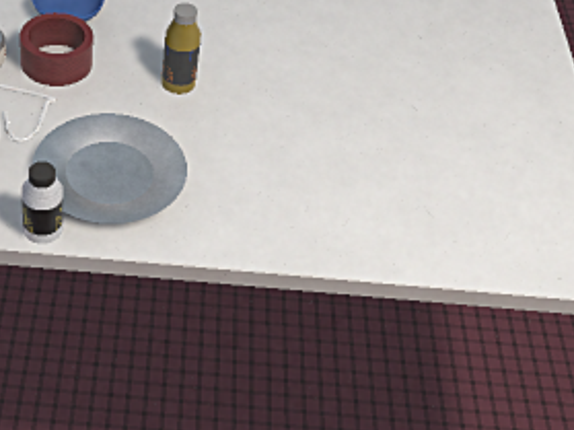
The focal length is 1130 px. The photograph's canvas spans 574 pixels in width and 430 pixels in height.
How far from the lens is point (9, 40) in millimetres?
1534

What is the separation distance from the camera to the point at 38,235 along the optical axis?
128.7 cm

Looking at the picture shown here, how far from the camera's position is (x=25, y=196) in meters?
1.251

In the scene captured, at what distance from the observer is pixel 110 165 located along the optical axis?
4.573 ft

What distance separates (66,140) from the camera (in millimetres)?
1402

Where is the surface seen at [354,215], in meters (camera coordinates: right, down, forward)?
(0.082, 0.000, 1.404)

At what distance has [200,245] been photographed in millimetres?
1333

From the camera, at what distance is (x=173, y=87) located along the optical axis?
150.0cm

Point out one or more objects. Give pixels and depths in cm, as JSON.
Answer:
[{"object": "plate", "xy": [114, 167], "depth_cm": 139.2}, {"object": "bottle", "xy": [182, 50], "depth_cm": 145.2}]

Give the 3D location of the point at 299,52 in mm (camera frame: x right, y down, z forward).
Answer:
(17, -231, 1604)

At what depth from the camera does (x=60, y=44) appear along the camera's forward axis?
5.053ft
